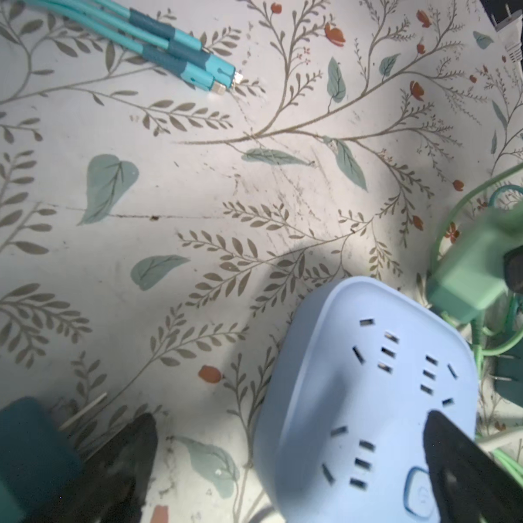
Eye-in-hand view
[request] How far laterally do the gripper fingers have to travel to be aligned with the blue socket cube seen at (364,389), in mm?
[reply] That's 32 millimetres to the right.
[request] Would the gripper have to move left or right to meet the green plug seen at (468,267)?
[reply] The answer is right.
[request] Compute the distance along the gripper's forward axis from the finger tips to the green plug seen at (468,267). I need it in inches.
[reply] Looks like 2.7 inches.
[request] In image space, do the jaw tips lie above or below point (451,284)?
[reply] In the photo, the jaw tips are below point (451,284).
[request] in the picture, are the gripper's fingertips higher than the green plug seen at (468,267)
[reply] No.
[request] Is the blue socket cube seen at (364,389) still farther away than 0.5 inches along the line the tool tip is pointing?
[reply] yes
